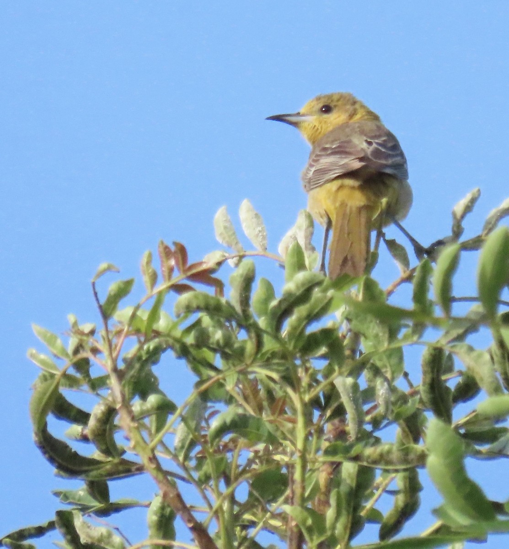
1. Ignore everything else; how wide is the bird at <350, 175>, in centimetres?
5.7 centimetres
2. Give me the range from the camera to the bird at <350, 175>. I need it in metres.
0.696 metres
